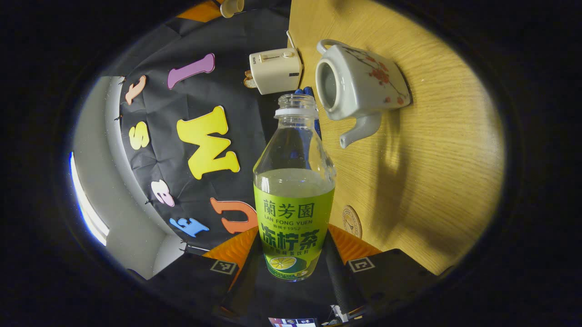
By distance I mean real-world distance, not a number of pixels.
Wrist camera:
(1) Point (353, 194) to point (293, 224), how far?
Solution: Roughly 208 millimeters in a straight line.
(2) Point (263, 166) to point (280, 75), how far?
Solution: Roughly 375 millimeters in a straight line.
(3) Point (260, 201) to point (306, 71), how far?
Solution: Roughly 402 millimeters in a straight line.
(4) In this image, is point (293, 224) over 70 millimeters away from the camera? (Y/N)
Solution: Y
